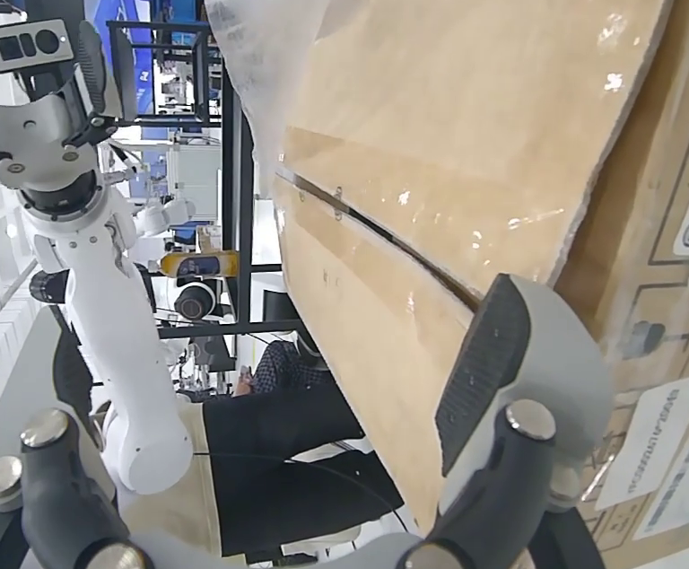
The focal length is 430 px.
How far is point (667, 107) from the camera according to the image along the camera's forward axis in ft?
0.302

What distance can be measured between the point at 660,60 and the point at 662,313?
2.45 inches

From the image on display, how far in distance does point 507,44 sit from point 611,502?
0.482 ft

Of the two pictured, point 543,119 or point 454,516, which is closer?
point 454,516

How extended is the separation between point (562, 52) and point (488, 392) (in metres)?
0.079

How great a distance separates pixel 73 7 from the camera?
0.717m

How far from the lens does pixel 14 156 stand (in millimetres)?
274

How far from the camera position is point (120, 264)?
0.435 m

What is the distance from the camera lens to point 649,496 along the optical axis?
160 mm

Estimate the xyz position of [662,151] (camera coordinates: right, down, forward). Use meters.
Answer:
(0.067, -0.028, 0.096)

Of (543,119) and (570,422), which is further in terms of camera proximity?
(543,119)

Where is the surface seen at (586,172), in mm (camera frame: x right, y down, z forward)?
(53, -24, 99)

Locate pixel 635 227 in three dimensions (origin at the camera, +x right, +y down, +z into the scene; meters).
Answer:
(0.065, -0.012, 0.103)

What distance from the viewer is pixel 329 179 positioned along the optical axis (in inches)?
9.15

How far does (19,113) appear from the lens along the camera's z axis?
274 millimetres

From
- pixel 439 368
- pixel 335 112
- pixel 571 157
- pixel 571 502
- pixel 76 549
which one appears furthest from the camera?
pixel 335 112

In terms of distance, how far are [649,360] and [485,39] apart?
0.326 ft

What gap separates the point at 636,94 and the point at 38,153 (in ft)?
1.112

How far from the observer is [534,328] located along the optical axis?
0.285ft

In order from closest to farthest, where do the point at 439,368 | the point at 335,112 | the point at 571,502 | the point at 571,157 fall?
the point at 571,502, the point at 571,157, the point at 439,368, the point at 335,112

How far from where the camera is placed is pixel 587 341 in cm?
8.8

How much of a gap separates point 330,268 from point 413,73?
0.400 feet

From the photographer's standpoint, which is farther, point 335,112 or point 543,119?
point 335,112
